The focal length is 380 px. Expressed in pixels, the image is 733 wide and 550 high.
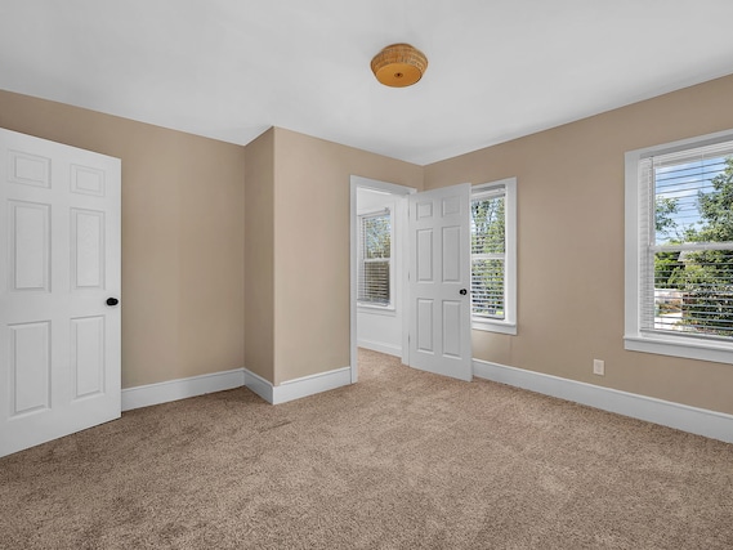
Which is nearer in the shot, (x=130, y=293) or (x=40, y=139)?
(x=40, y=139)

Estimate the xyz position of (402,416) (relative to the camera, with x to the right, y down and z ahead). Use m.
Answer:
(0.30, 1.17, 3.09)

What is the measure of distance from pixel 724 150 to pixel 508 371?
253 cm

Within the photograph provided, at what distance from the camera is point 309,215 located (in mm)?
3721

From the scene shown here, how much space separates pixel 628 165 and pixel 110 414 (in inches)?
182

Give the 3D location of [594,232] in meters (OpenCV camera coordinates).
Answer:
(2.00, -0.37, 3.21)

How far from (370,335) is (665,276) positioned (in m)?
3.70

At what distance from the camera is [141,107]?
3130mm

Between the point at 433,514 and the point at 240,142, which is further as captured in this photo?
the point at 240,142

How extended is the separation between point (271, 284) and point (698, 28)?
11.4 feet

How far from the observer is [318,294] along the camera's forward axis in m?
3.80

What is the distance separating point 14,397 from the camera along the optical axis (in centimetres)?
257

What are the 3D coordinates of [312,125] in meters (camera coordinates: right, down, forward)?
(-0.49, -1.38, 3.49)

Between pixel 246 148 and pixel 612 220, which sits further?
pixel 246 148

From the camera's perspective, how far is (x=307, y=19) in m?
2.04

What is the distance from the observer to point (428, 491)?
2.04 metres

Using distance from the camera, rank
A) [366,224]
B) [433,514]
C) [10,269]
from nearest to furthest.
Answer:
[433,514] < [10,269] < [366,224]

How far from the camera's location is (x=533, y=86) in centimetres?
275

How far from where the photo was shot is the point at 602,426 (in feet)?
9.22

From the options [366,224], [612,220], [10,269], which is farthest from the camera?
[366,224]

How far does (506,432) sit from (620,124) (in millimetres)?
2667

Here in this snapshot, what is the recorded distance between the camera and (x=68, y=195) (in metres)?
2.84

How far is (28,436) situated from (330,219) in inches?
111
